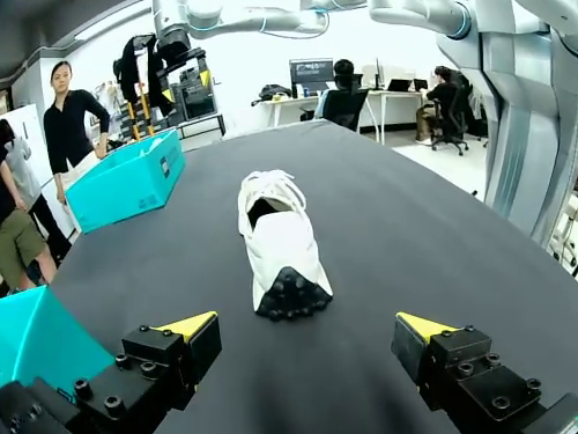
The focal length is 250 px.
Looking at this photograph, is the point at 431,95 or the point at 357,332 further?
the point at 431,95

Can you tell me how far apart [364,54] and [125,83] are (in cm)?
308.7

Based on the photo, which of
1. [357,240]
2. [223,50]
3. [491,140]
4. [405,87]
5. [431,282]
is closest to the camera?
[431,282]

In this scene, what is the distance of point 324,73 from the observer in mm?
2916

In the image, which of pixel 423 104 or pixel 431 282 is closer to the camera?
pixel 431 282

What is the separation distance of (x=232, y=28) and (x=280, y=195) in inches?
26.81

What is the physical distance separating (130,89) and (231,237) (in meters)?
2.43

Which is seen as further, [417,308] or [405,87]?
[405,87]

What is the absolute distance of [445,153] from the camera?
8.640 feet

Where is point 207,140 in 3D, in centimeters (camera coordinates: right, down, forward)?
(-111.2, -103.0, 307.0)

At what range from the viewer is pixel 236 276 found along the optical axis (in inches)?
12.85

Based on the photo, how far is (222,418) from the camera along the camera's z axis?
0.16m

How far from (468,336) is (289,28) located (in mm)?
914

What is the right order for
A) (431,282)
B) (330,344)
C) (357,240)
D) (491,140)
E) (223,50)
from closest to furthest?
(330,344) < (431,282) < (357,240) < (491,140) < (223,50)

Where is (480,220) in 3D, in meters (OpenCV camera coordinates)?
(0.340, 0.003, 0.338)

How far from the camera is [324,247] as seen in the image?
352 mm

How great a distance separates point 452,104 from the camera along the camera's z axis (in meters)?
2.36

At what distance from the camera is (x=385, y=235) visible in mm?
350

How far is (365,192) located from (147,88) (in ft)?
8.56

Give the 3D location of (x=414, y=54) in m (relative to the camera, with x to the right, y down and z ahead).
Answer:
(1.912, -2.599, 2.859)

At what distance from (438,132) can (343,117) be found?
5.709 ft

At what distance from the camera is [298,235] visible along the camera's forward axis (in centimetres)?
22.4

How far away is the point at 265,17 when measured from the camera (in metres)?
0.60
